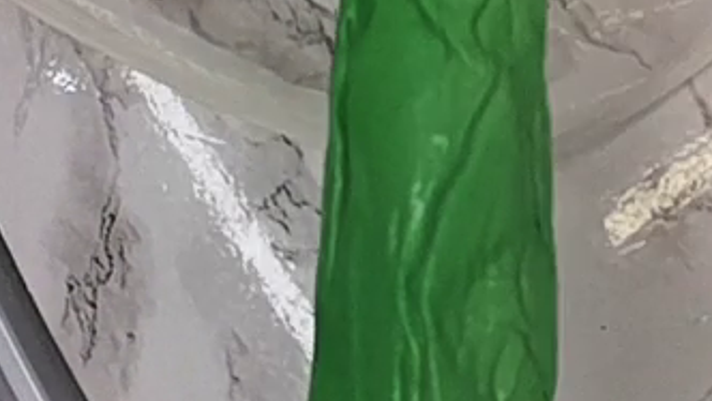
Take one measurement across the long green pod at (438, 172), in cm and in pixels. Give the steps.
Physical span ~ 2.6 cm
Opposite edges: (326, 164), (550, 181)
Apparent span = sqrt((550 - 326)**2 + (181 - 164)**2) = 225 px
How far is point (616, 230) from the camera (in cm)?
14.9
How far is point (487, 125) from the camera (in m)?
0.08
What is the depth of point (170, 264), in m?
0.17
